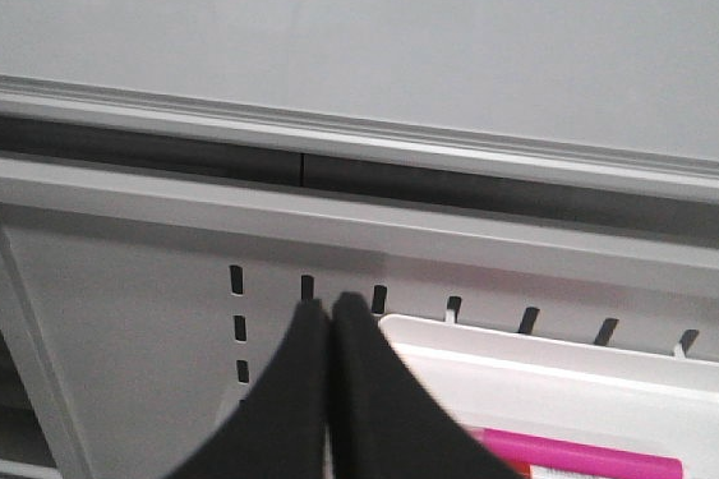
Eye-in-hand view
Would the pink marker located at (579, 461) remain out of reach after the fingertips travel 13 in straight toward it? no
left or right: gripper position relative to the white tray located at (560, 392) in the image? left
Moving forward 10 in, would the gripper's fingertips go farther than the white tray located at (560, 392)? yes
